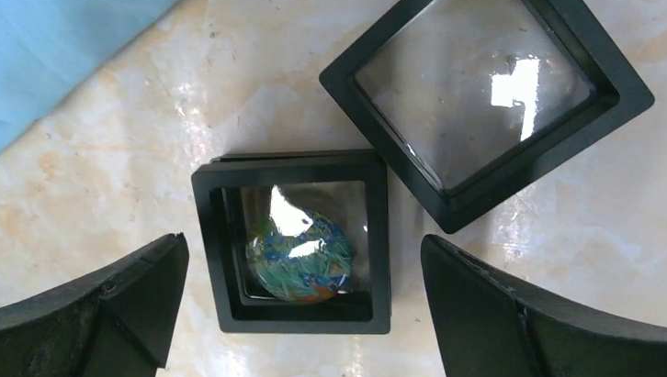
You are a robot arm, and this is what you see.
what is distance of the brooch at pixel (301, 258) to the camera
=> About 6.0 inches
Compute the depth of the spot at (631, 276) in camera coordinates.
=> About 5.9 inches
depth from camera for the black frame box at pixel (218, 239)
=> About 6.2 inches
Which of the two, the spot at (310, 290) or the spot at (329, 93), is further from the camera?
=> The spot at (310, 290)
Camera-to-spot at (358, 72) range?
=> About 5.6 inches
